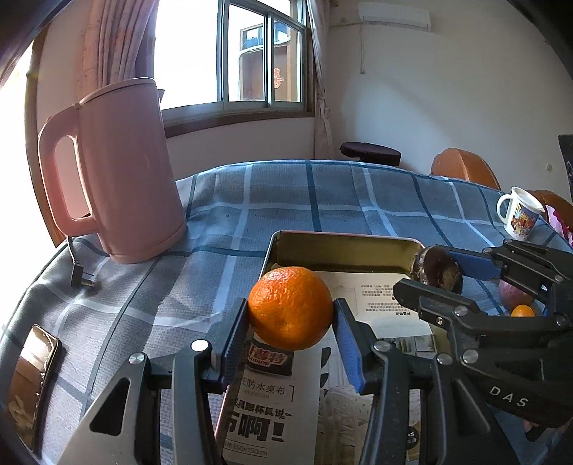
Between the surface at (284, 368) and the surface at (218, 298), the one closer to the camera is the surface at (284, 368).
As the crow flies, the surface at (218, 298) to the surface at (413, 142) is 258.5 cm.
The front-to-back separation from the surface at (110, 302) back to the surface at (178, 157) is 79.1 cm.
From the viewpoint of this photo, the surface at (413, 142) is 196.6 cm away.
